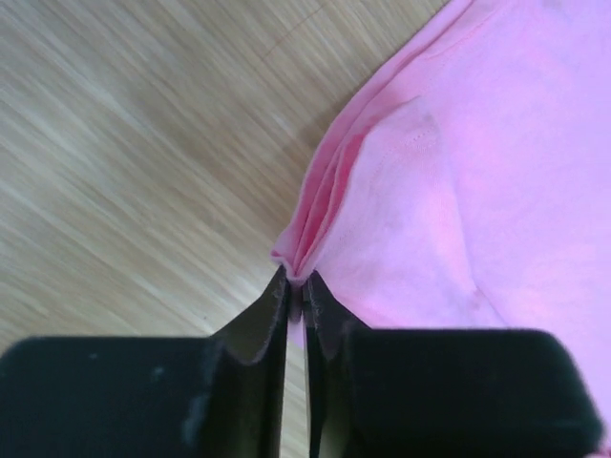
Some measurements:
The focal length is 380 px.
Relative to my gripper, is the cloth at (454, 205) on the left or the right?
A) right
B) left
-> A
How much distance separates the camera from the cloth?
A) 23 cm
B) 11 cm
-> A
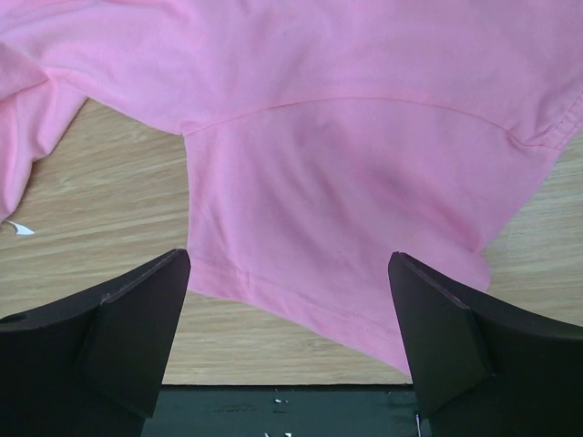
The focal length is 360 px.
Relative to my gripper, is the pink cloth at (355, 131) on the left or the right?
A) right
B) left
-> A
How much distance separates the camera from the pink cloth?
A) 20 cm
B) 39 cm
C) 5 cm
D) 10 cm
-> A
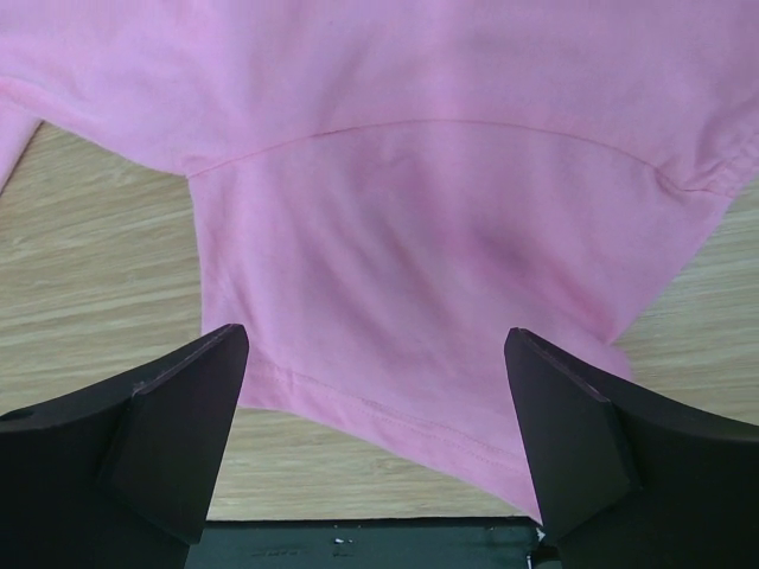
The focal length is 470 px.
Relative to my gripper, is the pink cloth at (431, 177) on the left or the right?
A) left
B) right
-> B
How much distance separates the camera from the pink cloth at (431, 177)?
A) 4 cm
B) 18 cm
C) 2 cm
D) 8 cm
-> B
